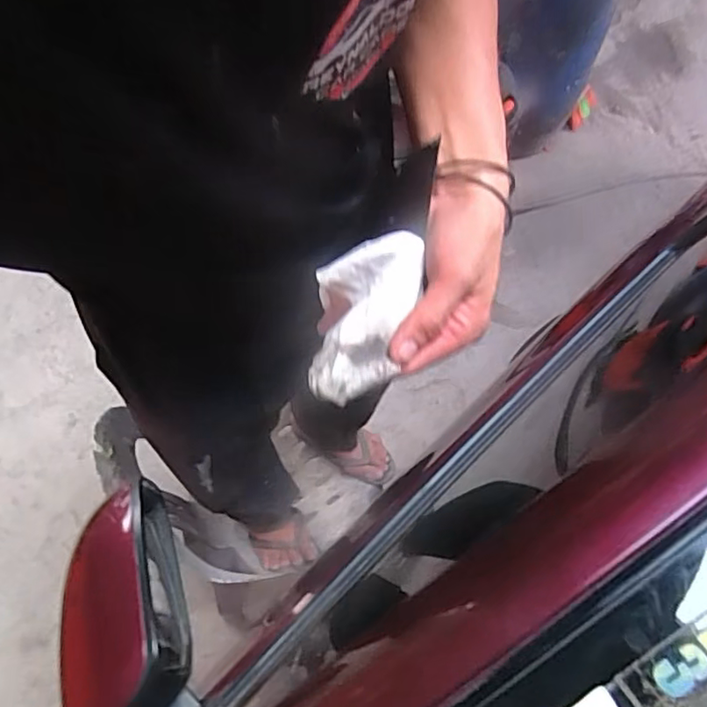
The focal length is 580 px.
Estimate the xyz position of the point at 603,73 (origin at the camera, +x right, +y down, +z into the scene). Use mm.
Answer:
(1047, -1172, 2419)

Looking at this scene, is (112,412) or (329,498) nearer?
(112,412)

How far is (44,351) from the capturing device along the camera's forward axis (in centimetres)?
185.3

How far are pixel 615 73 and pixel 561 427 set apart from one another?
205.7 centimetres

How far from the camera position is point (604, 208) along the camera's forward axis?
214.2 cm

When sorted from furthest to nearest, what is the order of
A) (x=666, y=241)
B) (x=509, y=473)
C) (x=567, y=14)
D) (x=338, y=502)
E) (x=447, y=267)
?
(x=567, y=14)
(x=338, y=502)
(x=509, y=473)
(x=666, y=241)
(x=447, y=267)

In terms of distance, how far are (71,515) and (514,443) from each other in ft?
4.071

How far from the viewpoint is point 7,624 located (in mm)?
1471

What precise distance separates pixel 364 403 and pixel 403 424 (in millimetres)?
716

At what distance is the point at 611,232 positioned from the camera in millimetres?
2091

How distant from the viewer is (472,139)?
39.4 cm

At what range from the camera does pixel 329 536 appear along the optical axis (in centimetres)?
122.6

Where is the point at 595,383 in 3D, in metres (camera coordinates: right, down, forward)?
(0.402, 0.050, 0.961)

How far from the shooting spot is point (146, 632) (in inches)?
19.67

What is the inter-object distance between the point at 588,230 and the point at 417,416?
0.956 metres

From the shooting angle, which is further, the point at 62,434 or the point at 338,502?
the point at 62,434

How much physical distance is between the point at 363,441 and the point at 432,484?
595 mm

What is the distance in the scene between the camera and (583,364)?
37.43 inches

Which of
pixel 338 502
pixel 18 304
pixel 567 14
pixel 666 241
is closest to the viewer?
pixel 666 241

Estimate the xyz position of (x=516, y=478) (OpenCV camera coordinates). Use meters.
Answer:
(0.277, 0.213, 0.984)

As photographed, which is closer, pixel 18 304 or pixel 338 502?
pixel 338 502

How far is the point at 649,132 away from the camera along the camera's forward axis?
2.268m

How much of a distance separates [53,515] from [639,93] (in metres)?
2.605
